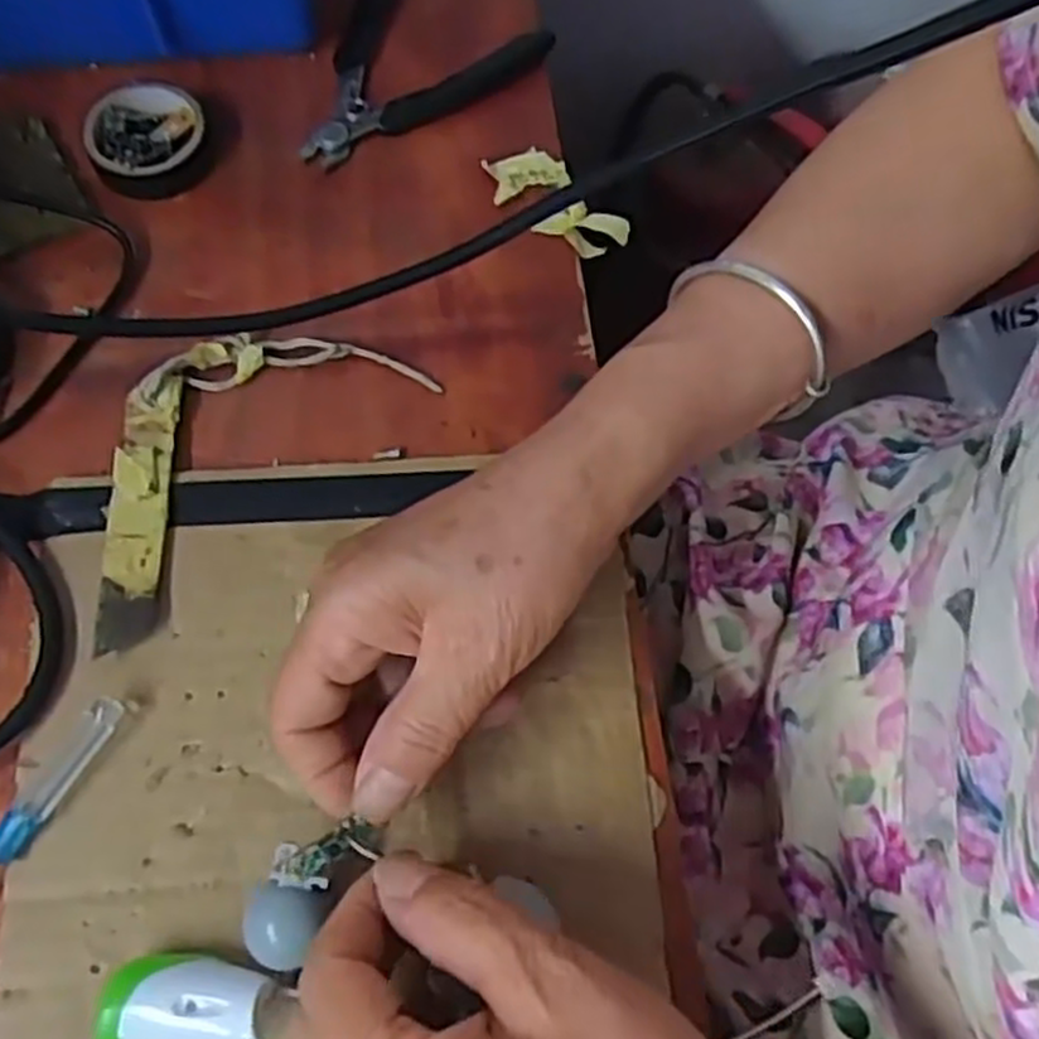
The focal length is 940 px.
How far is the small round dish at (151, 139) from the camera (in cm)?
37.0
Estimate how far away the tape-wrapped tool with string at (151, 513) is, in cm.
33.0
